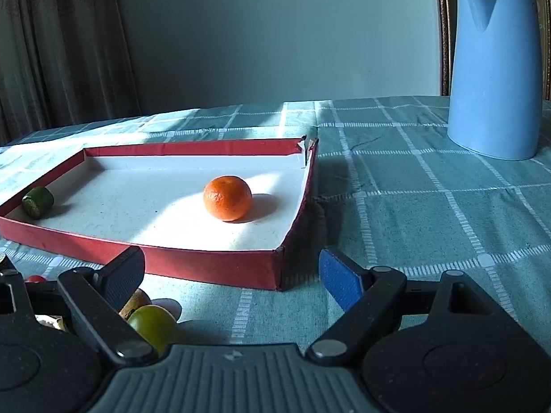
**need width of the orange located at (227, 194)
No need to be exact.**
4 cm.

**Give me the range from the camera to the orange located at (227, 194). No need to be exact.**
28 cm.

